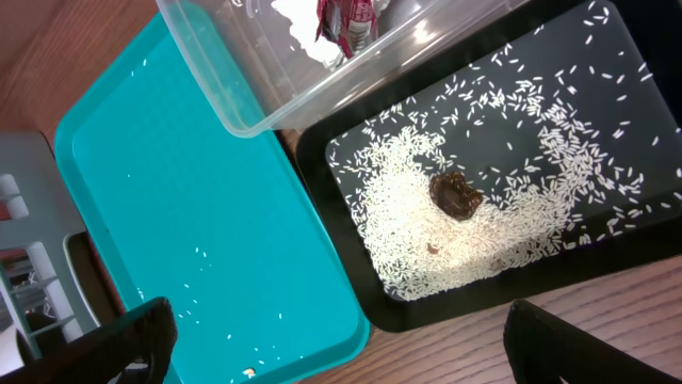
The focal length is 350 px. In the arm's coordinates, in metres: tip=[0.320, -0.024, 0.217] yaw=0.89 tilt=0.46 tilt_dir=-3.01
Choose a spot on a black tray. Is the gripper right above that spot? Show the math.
Black tray: at (645, 245)
Where the gripper would land: (425, 203)
Error right in the picture ≈ 0.151 m
Error up in the picture ≈ -0.018 m
Picture right, in the arm's axes = (cos(yaw), sin(yaw)) = (cos(0.89), sin(0.89)) = (0.629, 0.777)
Picture up, in the arm's axes = (-sin(yaw), cos(yaw)) = (-0.777, 0.629)
Move = error right * picture right + error up * picture up = 0.151 * (0.629, 0.777) + (-0.018) * (-0.777, 0.629) = (0.109, 0.106) m
New position = tip + move = (0.320, -0.024) + (0.109, 0.106) = (0.429, 0.082) m
Distance to move = sqrt(0.109^2 + 0.106^2) = 0.152 m
Lined up (within 0.02 m)? 0.152 >= 0.02, so no
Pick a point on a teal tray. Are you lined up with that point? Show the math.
Teal tray: at (199, 217)
Where the gripper would land: (425, 203)
Error right in the picture ≈ -0.252 m
Error up in the picture ≈ -0.033 m
Picture right, in the arm's axes = (cos(yaw), sin(yaw)) = (cos(0.89), sin(0.89)) = (0.629, 0.777)
Picture up, in the arm's axes = (-sin(yaw), cos(yaw)) = (-0.777, 0.629)
Move = error right * picture right + error up * picture up = -0.252 * (0.629, 0.777) + (-0.033) * (-0.777, 0.629) = (-0.133, -0.217) m
New position = tip + move = (0.320, -0.024) + (-0.133, -0.217) = (0.187, -0.241) m
Distance to move = sqrt((-0.133)^2 + (-0.217)^2) = 0.255 m
Lined up (within 0.02 m)? 0.255 >= 0.02, so no
